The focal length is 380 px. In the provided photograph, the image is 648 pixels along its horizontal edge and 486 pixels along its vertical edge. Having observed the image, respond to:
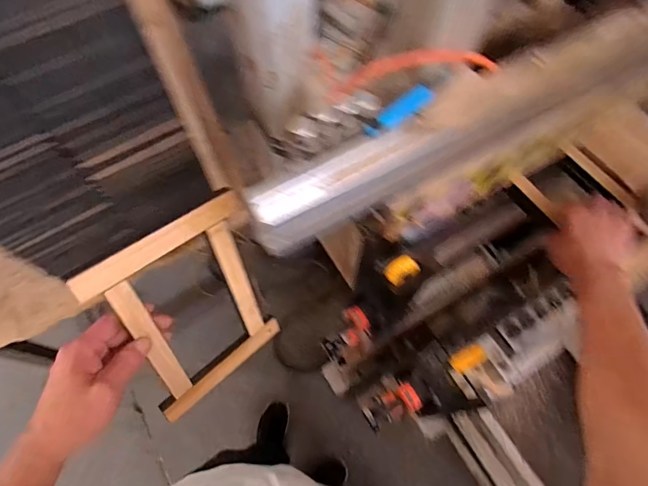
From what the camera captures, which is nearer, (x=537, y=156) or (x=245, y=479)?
(x=245, y=479)

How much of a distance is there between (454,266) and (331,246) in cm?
62.9

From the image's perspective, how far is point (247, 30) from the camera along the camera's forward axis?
2.964 ft

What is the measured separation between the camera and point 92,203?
68.0cm

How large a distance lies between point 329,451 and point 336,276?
2.167 ft

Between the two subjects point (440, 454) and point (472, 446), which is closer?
point (472, 446)

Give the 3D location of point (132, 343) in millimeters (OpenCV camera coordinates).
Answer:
(-195, 102, 384)

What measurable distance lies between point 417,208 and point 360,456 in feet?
3.701

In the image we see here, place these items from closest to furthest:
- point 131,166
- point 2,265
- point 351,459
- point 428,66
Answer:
point 428,66 < point 131,166 < point 2,265 < point 351,459

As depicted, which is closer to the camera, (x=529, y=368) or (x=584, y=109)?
(x=584, y=109)

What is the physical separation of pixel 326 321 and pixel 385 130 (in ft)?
4.299

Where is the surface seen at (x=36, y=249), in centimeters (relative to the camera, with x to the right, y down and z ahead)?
(-52.2, 1.1, 68.3)

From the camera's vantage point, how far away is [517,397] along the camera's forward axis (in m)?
1.471

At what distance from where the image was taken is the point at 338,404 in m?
1.455

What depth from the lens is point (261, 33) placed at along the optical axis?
904mm

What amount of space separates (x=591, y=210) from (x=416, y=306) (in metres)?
0.599

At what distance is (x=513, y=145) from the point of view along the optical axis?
0.526m

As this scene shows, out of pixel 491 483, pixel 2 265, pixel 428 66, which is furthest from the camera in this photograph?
pixel 491 483

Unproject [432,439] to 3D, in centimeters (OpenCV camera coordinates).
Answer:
(39.8, 72.4, 138.5)

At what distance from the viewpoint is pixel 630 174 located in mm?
646

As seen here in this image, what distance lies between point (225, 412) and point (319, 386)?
390mm

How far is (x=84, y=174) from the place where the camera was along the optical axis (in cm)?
62.2

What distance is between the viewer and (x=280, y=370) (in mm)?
1590
